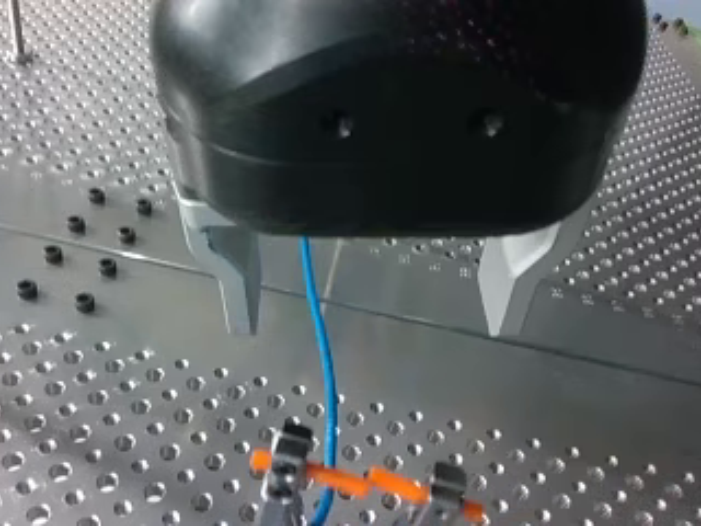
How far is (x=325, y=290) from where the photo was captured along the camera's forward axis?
0.392 metres

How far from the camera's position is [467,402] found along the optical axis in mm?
348

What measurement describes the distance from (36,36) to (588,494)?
1.765ft

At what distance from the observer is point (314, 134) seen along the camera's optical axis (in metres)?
0.078

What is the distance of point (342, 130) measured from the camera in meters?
0.078

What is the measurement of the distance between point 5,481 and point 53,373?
5.7 centimetres

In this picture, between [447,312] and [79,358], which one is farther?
[447,312]

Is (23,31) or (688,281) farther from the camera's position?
(23,31)

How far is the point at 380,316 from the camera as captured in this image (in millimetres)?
384

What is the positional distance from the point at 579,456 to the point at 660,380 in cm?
9.0

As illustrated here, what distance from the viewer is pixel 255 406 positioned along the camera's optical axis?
317 mm

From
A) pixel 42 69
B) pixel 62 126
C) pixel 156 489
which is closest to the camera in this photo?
pixel 156 489

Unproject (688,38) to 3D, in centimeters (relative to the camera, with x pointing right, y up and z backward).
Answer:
(44.9, 29.8, -91.7)

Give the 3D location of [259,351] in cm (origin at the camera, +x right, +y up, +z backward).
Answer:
(-4.7, -4.6, -34.4)

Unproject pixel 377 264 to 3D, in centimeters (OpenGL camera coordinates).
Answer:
(1.7, -0.1, -42.0)

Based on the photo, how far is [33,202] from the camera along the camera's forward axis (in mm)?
397

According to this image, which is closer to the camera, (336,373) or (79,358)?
(79,358)

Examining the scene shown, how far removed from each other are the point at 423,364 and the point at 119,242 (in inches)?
7.47

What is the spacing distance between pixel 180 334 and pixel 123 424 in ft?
0.201

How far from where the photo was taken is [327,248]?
423 mm

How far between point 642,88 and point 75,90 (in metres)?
0.579

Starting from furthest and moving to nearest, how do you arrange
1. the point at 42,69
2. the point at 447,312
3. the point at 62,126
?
the point at 42,69 > the point at 62,126 > the point at 447,312

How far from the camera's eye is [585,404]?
0.365m
